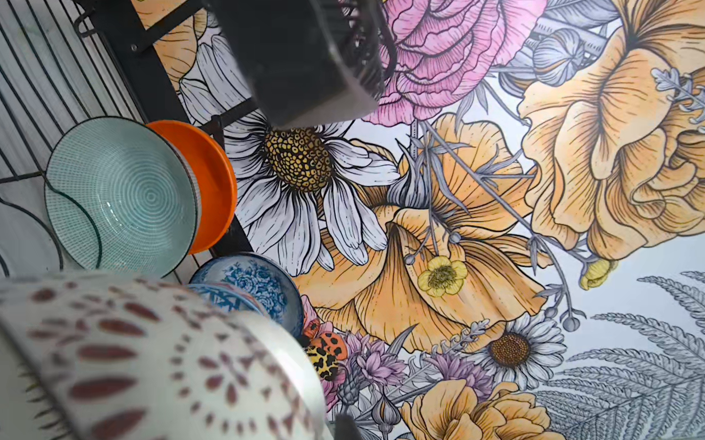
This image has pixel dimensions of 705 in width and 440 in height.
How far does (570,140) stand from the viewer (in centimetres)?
43.7

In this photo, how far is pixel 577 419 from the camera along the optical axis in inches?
21.25

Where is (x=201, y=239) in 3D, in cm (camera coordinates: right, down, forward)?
(-14.2, 1.8, 30.3)

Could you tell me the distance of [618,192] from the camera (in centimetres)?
45.0

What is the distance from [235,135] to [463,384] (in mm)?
484

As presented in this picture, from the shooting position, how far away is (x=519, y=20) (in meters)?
0.407

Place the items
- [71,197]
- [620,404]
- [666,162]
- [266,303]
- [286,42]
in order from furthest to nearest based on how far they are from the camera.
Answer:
[620,404] > [666,162] > [266,303] > [71,197] > [286,42]

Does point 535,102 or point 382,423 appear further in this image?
point 382,423

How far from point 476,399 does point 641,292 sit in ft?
0.836

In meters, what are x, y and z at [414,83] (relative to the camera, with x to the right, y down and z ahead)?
(0.069, -0.151, 0.429)

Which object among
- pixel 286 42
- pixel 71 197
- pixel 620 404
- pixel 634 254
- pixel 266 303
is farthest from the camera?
pixel 620 404

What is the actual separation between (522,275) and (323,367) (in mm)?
323

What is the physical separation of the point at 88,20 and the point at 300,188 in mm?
284

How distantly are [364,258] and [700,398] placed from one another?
1.581 ft

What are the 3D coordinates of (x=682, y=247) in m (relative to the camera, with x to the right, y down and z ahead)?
(0.388, 0.032, 0.463)

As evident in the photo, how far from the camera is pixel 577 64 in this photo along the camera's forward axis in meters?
0.416

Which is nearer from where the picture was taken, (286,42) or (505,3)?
(286,42)

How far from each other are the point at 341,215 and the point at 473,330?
0.246 m

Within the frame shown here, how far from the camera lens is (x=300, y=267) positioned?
1.673ft

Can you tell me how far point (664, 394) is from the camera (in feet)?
1.695

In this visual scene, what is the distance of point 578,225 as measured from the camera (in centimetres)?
46.3

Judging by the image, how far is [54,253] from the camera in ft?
0.730

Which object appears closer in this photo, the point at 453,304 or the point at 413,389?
the point at 453,304
